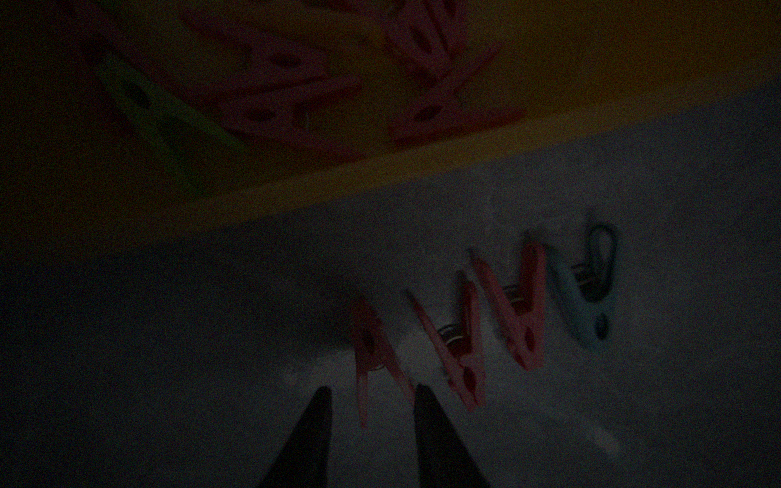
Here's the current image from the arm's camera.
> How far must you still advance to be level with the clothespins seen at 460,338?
37 mm
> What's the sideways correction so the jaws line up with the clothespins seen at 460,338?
right by 40 mm
